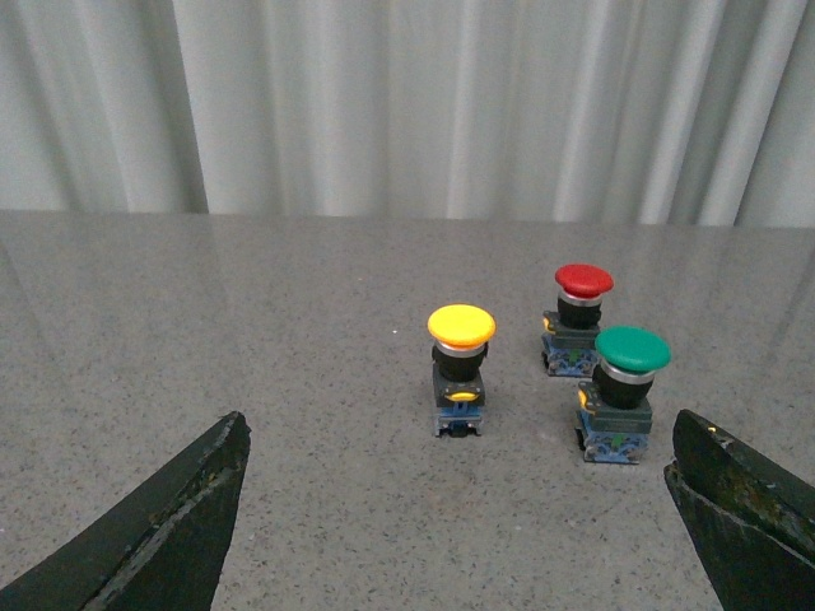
After rotating the image a quarter turn to the left, would the green-capped button near (632,349) sit above or below the yellow cap near (460,325)? Above.
If the green-capped button near (632,349) and the yellow cap near (460,325) were packed in a box in reverse order from how the photo shows them, which side would the green-capped button near (632,349) be on, left or right? Left.
